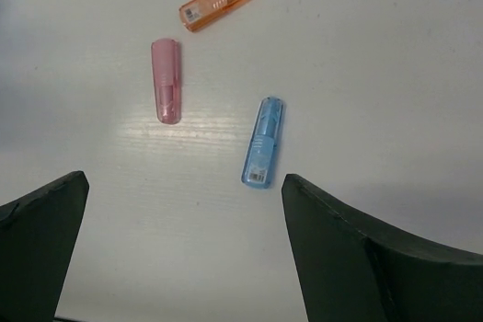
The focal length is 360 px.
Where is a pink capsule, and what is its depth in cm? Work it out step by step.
Location: (165, 48)
Opposite edges: (166, 39), (166, 123)
Apparent span = 123 - 39 = 84 px
Real span: about 8.5 cm
Depth = focal length * real span / apparent span = 360 * 8.5 / 84 = 36.4 cm
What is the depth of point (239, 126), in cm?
34.8
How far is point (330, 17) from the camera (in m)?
0.329
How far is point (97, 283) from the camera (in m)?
0.385
